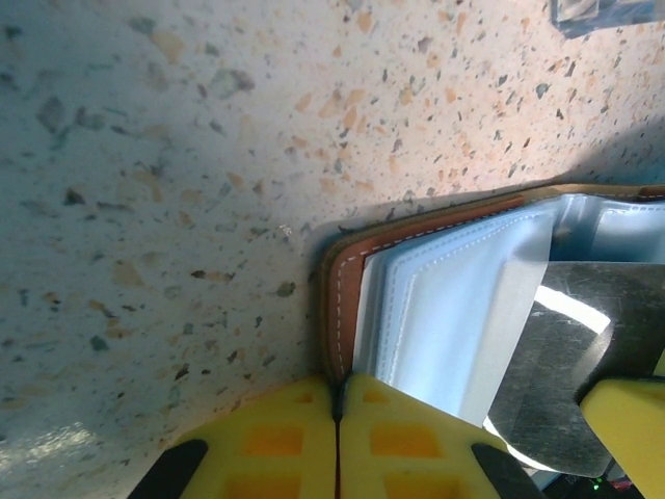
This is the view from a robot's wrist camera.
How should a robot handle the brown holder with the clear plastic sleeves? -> Grip it gently by its firm brown stitched edge, taking care not to crease or tear the thin plastic sleeves.
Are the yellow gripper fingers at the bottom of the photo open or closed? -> Closed or nearly closed
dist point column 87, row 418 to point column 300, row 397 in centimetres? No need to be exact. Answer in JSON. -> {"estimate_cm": 4}
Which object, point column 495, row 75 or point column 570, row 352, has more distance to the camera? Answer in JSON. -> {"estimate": "point column 570, row 352"}
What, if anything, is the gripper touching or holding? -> The yellow fingertips are at the corner of a brown stitched wallet-like holder and appear to be pinching its edge.
